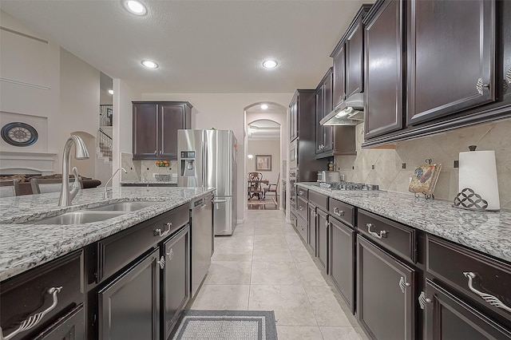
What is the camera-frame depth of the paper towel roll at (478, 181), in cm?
106.9
